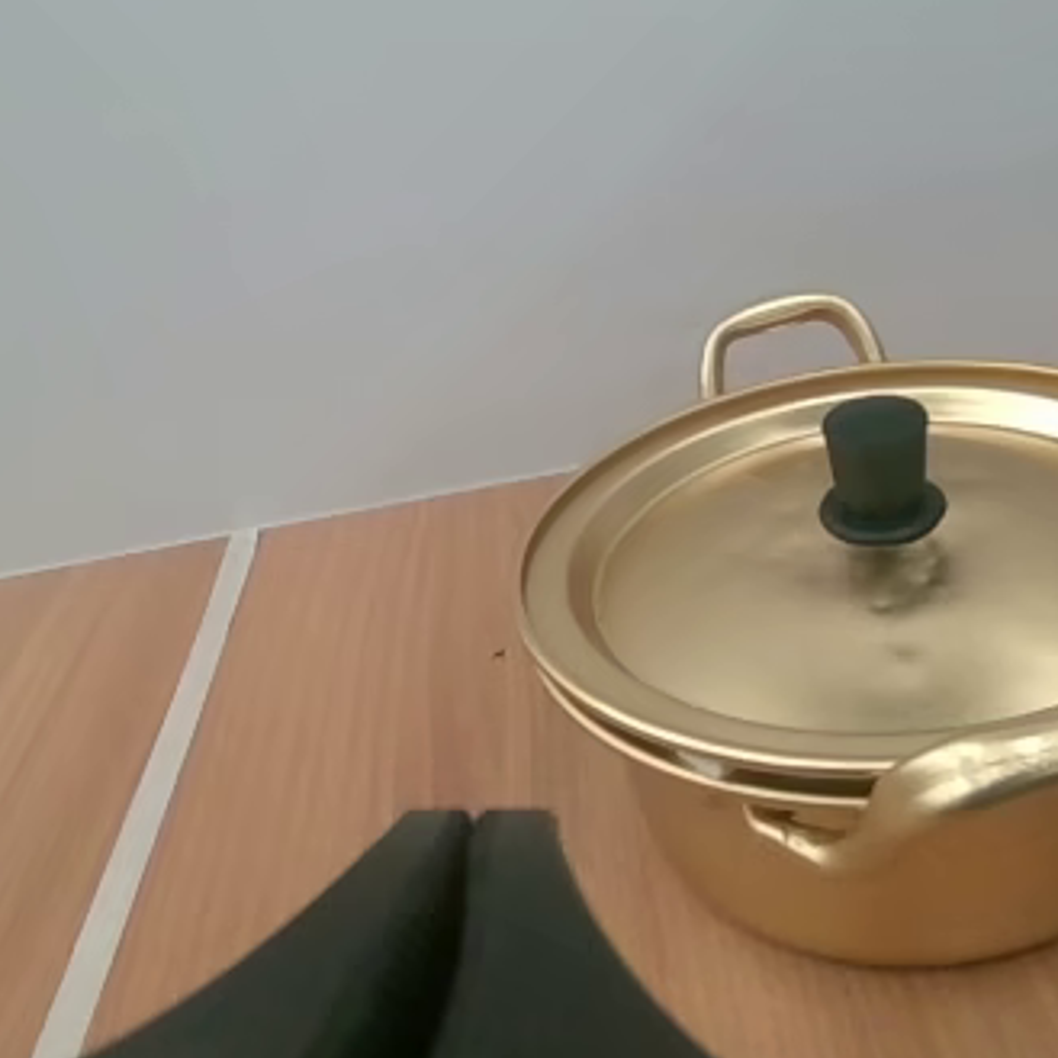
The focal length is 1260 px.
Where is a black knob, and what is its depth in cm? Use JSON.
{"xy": [885, 503], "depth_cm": 27.1}
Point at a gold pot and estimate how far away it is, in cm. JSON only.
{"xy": [914, 705], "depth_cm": 23.1}
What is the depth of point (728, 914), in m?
0.289
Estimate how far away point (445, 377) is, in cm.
47.7
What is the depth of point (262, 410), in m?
0.481
